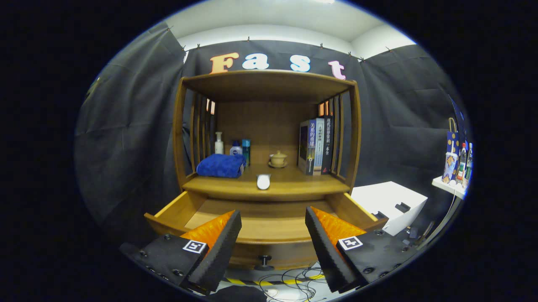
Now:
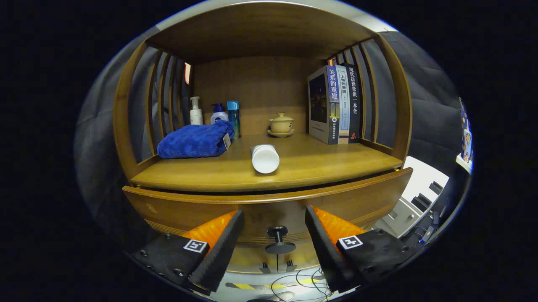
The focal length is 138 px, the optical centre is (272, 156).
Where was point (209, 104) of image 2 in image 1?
[229, 139]
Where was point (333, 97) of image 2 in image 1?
[311, 144]
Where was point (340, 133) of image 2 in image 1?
[315, 168]
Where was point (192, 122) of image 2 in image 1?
[217, 151]
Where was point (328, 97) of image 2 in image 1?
[308, 144]
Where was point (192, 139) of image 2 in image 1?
[222, 166]
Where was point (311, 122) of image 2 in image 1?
[299, 158]
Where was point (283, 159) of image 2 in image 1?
[275, 183]
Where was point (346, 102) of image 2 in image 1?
[320, 147]
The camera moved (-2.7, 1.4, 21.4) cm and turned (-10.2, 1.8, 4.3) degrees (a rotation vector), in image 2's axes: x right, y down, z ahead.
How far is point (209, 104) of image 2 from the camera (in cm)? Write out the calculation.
In image 1: (229, 139)
Lens distortion: too large to triangulate
Depth ~ 45.1 cm
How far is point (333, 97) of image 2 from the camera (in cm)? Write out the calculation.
In image 1: (311, 144)
Lens distortion: too large to triangulate
Depth ~ 29.1 cm
